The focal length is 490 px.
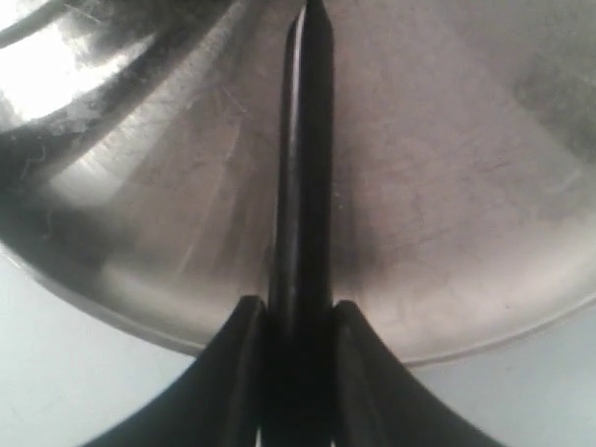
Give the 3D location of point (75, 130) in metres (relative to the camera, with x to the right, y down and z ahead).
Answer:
(-0.058, -0.024, 0.127)

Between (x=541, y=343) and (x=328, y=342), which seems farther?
(x=541, y=343)

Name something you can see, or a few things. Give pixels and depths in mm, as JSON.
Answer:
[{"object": "knife", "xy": [305, 168], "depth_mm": 110}]

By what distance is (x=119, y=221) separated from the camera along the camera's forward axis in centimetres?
13.2

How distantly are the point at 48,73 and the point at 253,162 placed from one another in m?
0.057

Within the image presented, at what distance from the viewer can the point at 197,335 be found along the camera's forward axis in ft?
0.447

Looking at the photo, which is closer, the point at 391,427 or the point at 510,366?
the point at 391,427

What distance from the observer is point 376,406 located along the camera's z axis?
69mm

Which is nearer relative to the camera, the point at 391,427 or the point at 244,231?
the point at 391,427

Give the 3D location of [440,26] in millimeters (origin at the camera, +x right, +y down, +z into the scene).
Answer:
(36, -49, 121)

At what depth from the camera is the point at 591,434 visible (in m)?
0.144

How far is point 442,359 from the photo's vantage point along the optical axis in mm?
132

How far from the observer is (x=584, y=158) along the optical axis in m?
0.126

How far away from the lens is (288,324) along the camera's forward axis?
0.106 meters

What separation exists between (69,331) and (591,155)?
0.150 m

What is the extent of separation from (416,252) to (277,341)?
0.048m

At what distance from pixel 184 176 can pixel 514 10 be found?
0.306 feet

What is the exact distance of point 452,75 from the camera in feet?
0.403
